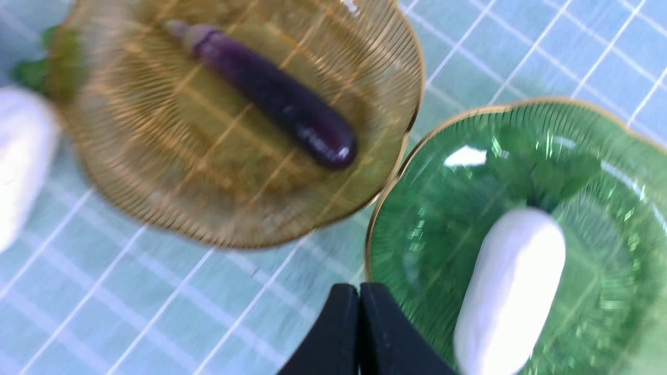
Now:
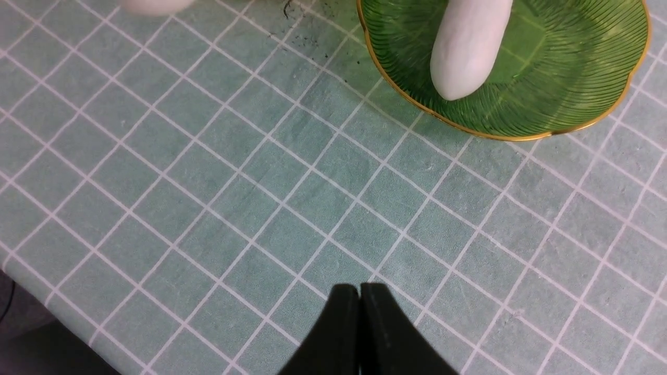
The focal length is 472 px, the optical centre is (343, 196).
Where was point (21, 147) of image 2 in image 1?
out of view
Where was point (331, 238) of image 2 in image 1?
out of view
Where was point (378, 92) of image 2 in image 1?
hidden
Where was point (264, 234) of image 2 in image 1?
out of view
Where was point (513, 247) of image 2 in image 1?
out of view
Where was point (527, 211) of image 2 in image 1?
out of view
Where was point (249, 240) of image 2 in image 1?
out of view
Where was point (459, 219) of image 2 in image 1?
out of view
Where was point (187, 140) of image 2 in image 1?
out of view
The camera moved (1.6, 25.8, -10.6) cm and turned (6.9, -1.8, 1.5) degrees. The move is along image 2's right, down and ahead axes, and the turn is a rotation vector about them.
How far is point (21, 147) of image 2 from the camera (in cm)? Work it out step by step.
Same point in image 1: out of view, so can't triangulate
Estimated depth ~ 42.3 cm
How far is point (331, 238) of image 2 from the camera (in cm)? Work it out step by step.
Same point in image 1: out of view, so can't triangulate
Estimated depth ~ 40.1 cm
